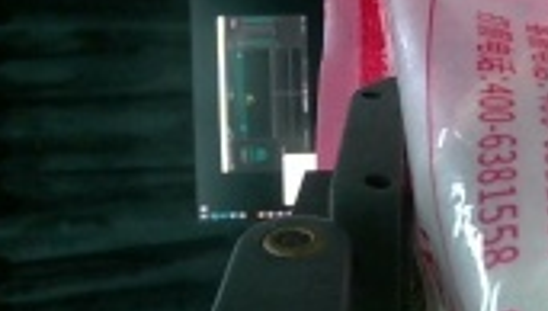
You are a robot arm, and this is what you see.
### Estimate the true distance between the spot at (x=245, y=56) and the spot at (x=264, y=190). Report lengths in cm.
About 37.7 cm.

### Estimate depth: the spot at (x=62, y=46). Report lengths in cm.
233.6 cm or so.

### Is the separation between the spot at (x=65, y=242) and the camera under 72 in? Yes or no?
No.

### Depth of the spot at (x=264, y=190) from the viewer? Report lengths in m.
It's roughly 2.006 m from the lens.

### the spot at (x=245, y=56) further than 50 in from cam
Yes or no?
Yes.

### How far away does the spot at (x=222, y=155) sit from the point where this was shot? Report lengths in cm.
Estimated at 202.0 cm.

